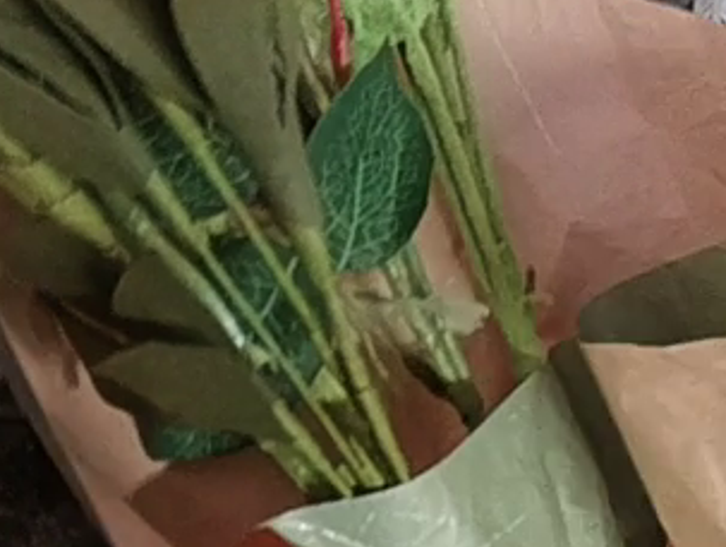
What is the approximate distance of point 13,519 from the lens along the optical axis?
118 millimetres

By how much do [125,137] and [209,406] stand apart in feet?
0.127

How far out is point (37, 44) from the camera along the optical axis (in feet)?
0.279

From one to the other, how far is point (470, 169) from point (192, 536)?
0.109 meters

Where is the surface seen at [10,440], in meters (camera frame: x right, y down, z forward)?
(-0.057, 0.026, 0.122)

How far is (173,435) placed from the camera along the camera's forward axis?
0.114m

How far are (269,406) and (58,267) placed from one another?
0.112ft

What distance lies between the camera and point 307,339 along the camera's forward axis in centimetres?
11.1

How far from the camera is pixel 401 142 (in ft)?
0.513

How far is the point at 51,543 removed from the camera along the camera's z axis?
0.396 feet

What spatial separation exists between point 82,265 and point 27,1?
33 mm

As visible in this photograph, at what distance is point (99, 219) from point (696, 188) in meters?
0.129

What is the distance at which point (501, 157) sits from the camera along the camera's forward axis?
0.627 feet

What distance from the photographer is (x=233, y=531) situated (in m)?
0.117

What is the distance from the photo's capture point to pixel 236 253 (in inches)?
3.98

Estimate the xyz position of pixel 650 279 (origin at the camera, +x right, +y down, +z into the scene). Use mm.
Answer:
(63, 1, 174)

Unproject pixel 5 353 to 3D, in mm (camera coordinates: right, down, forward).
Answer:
(-56, 12, 120)
